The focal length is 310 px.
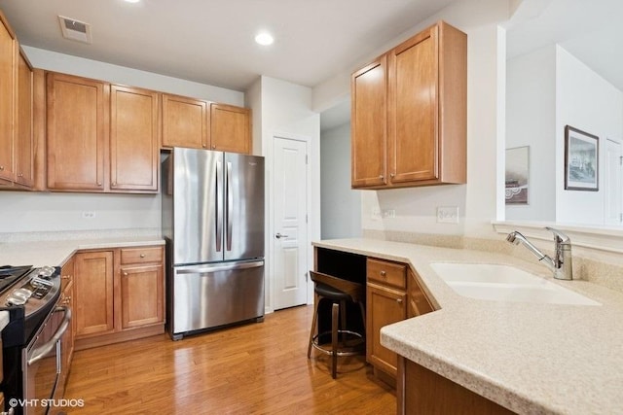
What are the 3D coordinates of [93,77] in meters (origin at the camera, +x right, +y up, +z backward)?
(-2.21, 1.32, -3.16)

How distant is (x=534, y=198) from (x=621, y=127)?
2.46 meters

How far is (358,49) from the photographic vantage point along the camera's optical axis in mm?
2969

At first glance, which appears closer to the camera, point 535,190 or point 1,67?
point 1,67

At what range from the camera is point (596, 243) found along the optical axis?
1.25 metres

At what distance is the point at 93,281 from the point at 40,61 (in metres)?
2.14

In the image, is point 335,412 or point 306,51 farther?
point 306,51

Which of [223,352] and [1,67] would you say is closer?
[1,67]

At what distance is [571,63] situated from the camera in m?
3.08

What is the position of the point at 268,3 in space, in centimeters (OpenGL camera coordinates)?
(-32, 150, -228)

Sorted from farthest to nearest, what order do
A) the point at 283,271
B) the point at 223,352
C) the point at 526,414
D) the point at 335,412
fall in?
the point at 283,271 → the point at 223,352 → the point at 335,412 → the point at 526,414

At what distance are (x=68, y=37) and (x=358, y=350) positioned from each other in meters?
3.61

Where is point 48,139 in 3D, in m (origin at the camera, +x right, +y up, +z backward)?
(-2.29, 0.59, -2.71)

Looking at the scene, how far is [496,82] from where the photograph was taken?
6.72 feet

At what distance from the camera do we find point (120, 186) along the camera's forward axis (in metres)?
3.02

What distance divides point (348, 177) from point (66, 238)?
13.2ft

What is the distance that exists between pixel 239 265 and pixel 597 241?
2.68 metres

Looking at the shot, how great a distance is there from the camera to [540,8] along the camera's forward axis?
1.86 meters

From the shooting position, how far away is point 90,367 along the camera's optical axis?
233cm

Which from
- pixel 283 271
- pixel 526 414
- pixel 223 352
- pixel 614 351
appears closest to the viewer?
pixel 526 414

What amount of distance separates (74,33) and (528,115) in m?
4.16

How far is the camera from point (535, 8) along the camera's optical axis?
6.09 ft

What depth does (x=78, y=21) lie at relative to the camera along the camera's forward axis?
2471mm
